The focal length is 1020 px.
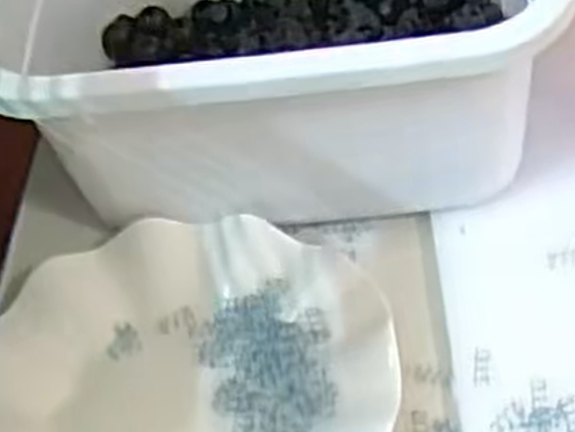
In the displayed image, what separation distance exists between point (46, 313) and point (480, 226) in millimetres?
202

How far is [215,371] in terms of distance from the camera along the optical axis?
1.458ft

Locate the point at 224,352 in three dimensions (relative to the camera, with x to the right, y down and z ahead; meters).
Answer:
(-0.027, 0.060, 0.449)

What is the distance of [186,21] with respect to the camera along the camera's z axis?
56.7cm

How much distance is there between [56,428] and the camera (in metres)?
0.434

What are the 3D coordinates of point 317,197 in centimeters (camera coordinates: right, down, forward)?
(1.4, -0.8, 47.2)

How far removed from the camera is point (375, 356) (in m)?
0.419

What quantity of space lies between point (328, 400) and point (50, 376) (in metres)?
0.122

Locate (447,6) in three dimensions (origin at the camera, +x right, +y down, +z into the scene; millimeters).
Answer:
(81, -106, 516)

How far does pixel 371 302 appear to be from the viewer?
43.4 centimetres

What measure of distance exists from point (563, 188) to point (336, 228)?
11.0 cm

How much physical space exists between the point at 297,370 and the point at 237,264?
6.3 cm

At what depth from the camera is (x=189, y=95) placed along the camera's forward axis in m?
0.395

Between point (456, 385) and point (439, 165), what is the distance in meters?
0.102

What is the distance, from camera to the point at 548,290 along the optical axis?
446 mm

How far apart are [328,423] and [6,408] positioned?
136 millimetres

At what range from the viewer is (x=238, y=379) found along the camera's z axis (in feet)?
1.440

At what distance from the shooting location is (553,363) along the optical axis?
420 mm
